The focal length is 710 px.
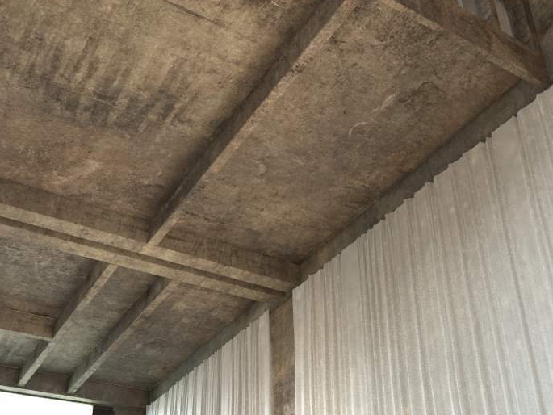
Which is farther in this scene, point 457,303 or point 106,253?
point 106,253

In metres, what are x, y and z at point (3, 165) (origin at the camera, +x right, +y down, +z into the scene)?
(-4.92, -0.73, 13.28)

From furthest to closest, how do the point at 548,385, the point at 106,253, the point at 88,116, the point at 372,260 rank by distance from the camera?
the point at 106,253
the point at 372,260
the point at 88,116
the point at 548,385

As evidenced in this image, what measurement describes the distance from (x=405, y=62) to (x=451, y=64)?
0.74m

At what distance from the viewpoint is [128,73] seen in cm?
1140

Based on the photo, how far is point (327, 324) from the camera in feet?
46.6

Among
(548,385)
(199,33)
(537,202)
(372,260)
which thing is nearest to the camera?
(548,385)

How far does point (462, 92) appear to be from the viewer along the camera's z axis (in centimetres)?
1171

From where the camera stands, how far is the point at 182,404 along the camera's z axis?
63.9 feet

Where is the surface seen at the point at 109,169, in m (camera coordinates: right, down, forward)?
(-3.06, -0.69, 13.36)

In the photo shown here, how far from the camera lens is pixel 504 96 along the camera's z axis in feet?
38.4

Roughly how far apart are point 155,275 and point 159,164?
4185mm

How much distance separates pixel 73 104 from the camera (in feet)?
39.3

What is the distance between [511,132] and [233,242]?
21.9 feet

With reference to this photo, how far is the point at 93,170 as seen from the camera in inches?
527

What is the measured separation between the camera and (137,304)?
1750cm

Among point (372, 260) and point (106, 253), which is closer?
point (372, 260)

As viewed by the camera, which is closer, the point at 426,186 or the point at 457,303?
the point at 457,303

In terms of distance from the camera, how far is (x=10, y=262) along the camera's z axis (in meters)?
16.1

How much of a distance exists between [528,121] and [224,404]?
10.3m

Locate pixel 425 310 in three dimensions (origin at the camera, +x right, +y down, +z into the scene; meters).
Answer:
(2.46, 1.70, 11.55)

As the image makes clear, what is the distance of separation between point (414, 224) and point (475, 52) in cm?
346

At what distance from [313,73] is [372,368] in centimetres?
517
